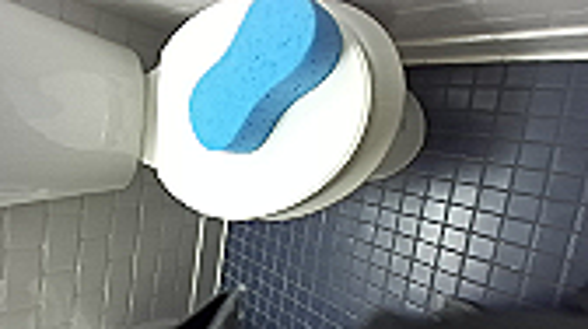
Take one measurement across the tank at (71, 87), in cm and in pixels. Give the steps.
Physical span: about 33.4 cm
Edges: (71, 29), (71, 194)
Span in the image = 194 - 29 = 165 px
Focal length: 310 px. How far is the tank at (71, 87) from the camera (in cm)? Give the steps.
Depth = focal length * physical span / span in the image = 310 * 33.4 / 165 = 62.8 cm
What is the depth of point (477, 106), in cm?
65.7
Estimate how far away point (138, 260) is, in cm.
95.2
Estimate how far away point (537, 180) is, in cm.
58.9
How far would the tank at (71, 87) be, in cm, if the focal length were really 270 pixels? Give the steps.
Depth = focal length * physical span / span in the image = 270 * 33.4 / 165 = 54.7 cm
